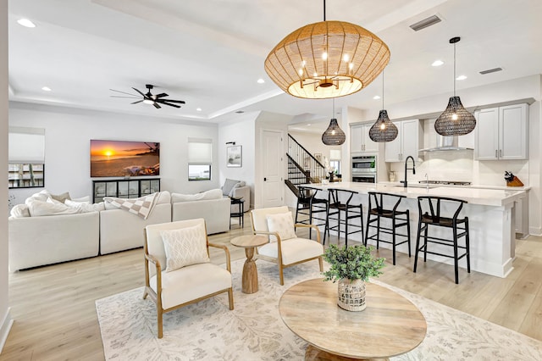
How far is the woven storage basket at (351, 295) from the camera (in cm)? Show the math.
Edge pixels: (350, 279), (350, 311)
True span ≈ 21.2 cm
Span in the image = 311 − 279 = 32 px
Focal length ≈ 270 px
Distance = focal length × true span ÷ span in the image = 270 × 21.2 ÷ 32 = 178.9 cm
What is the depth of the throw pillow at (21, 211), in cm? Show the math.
Edge pixels: (9, 212), (29, 212)
True span ≈ 25.5 cm
Span in the image = 29 − 9 = 20 px
Distance = focal length × true span ÷ span in the image = 270 × 25.5 ÷ 20 = 344.2 cm
